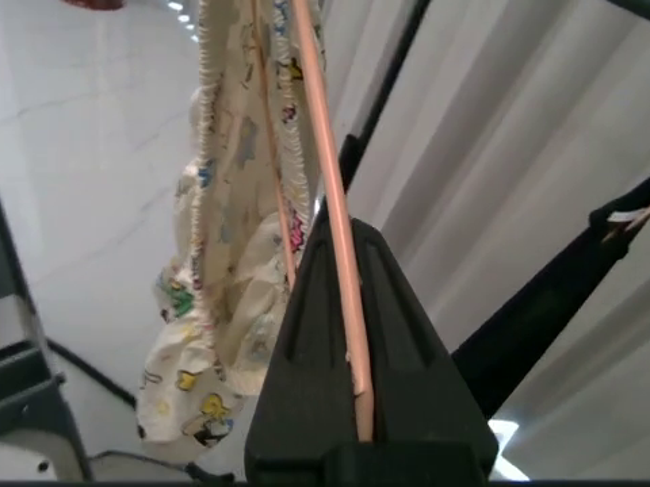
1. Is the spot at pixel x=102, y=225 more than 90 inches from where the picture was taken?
no
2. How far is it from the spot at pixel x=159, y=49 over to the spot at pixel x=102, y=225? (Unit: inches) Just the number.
52
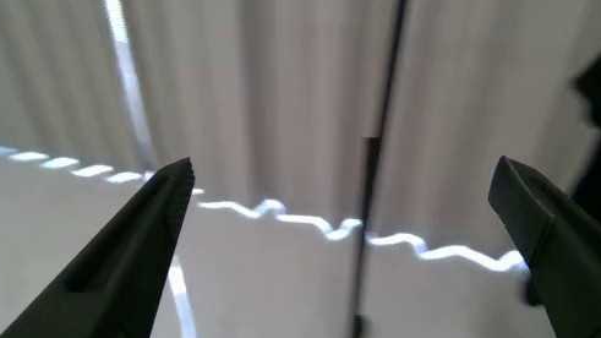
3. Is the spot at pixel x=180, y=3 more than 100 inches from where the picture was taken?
no
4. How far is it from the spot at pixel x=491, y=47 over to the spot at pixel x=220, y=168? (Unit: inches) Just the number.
38
